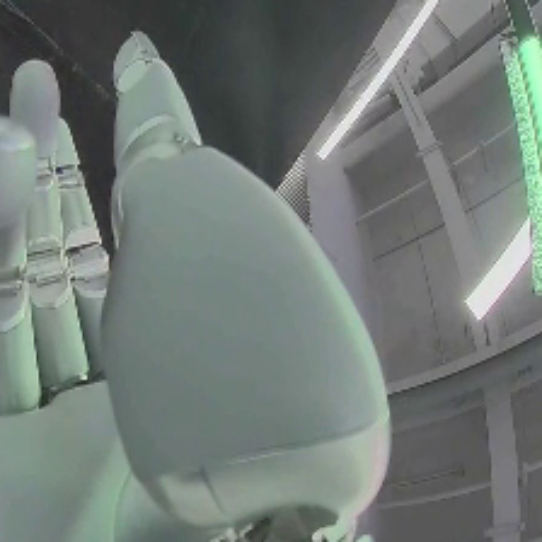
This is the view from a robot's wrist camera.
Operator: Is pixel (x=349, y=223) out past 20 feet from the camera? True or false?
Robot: False
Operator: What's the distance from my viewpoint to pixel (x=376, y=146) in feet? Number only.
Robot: 10.1
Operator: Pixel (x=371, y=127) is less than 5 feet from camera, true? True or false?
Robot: False
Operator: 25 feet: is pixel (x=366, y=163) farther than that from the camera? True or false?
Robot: False
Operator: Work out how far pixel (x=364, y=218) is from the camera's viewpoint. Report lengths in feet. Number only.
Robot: 10.1
